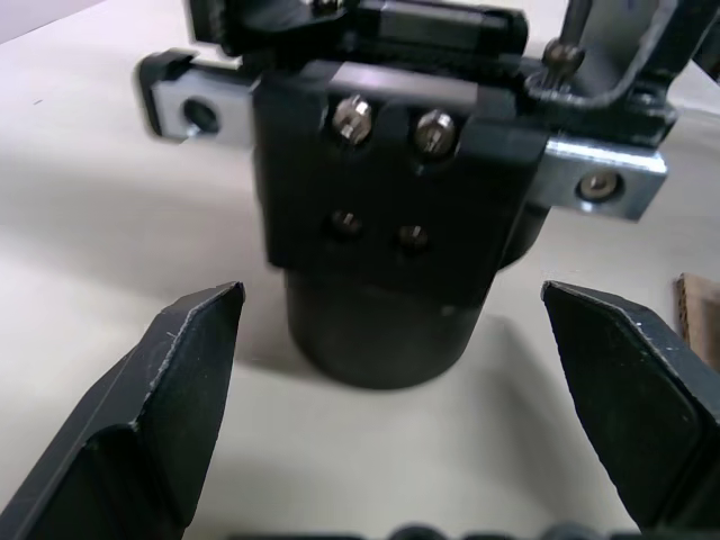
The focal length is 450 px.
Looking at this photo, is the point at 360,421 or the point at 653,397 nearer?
the point at 653,397

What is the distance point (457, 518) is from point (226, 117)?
82mm

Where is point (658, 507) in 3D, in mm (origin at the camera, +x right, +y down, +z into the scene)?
(43, 35, 63)

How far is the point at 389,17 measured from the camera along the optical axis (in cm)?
7.8

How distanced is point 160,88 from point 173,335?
38 mm

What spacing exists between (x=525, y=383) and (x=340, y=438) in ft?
0.152

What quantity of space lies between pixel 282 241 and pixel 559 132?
0.144 feet

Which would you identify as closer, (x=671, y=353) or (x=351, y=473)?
(x=671, y=353)

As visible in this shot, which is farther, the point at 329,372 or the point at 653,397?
the point at 329,372

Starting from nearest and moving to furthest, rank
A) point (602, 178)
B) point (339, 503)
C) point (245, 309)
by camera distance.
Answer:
point (602, 178)
point (339, 503)
point (245, 309)

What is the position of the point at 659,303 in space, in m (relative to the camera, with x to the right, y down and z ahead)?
(0.089, 0.011, 0.129)

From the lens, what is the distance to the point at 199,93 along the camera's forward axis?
0.221 ft

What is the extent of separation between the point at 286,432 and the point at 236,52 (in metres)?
0.073

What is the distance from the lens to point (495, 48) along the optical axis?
0.261 feet

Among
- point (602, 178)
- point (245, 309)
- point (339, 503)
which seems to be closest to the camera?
point (602, 178)

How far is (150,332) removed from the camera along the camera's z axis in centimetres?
7.0

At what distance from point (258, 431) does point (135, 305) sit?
1.90 inches

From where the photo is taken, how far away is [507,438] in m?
0.095

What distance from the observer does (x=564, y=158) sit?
6.1 cm

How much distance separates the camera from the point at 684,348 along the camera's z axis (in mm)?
66

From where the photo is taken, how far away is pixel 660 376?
0.062 metres

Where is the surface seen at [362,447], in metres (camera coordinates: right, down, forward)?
(0.001, 0.038, 0.092)

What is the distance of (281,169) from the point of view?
2.39 inches
